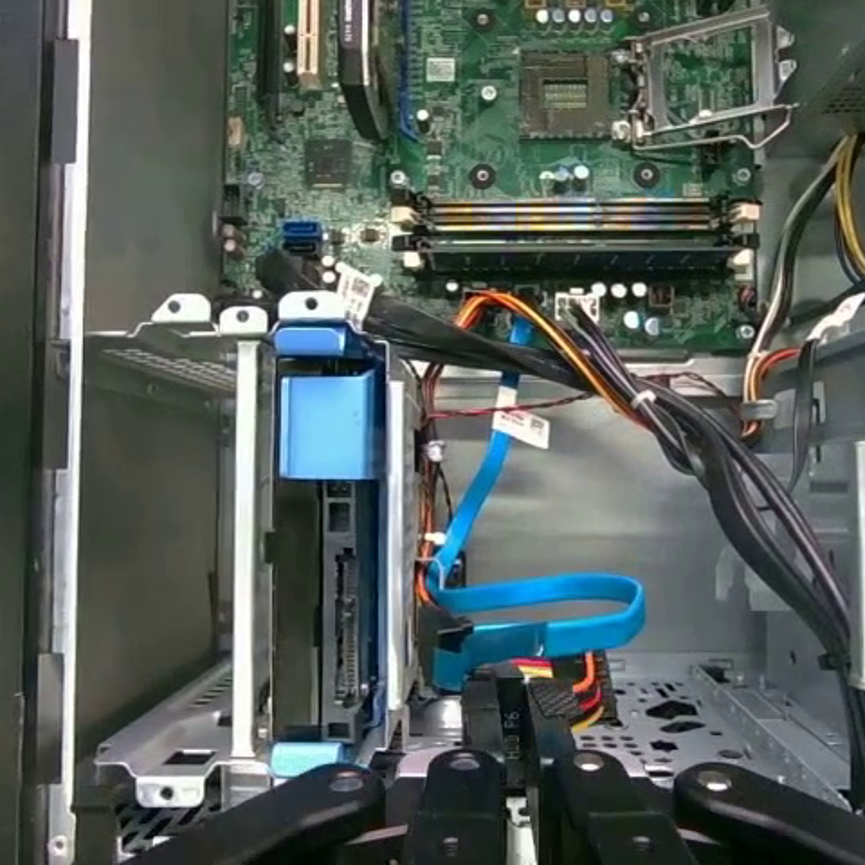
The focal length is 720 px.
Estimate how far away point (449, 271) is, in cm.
31.7
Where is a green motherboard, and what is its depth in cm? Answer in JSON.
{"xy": [505, 98], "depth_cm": 32.9}
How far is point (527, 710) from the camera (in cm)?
14.8
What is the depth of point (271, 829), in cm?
9.5
